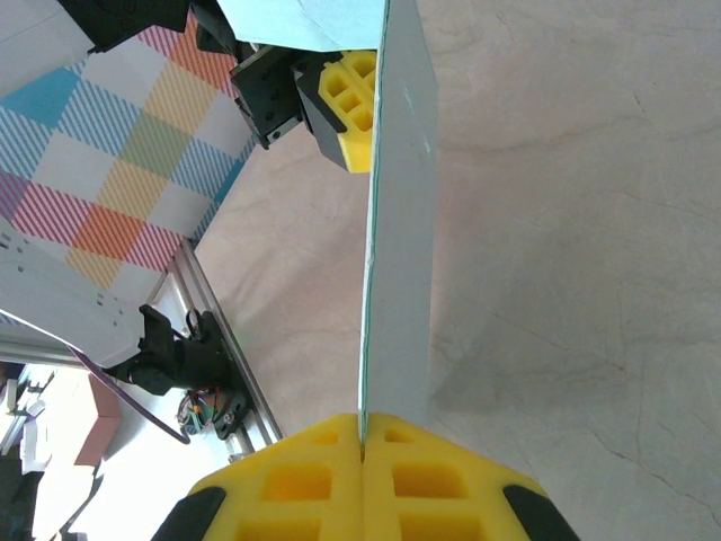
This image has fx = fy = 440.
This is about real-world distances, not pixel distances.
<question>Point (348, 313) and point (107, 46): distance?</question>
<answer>approx. 312 millimetres</answer>
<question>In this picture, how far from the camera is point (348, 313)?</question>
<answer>approx. 475 millimetres</answer>
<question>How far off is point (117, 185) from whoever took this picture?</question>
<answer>approx. 722 millimetres</answer>
